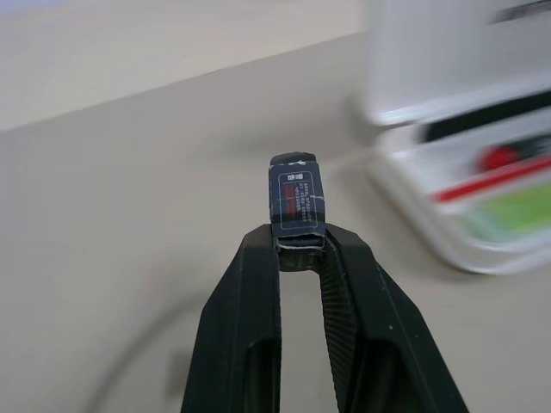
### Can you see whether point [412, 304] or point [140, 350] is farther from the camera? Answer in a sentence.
Point [140, 350] is farther.

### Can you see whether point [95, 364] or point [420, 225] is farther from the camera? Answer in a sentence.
Point [420, 225] is farther.

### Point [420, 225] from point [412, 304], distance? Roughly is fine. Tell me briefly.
Around 103 millimeters.

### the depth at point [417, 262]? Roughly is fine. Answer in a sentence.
It's roughly 146 millimeters from the lens.

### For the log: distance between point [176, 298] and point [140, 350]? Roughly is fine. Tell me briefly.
Roughly 25 millimeters.

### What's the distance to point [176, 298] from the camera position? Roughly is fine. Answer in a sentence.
The depth is 147 millimeters.

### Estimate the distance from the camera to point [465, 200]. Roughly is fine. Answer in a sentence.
It's roughly 162 millimeters from the lens.

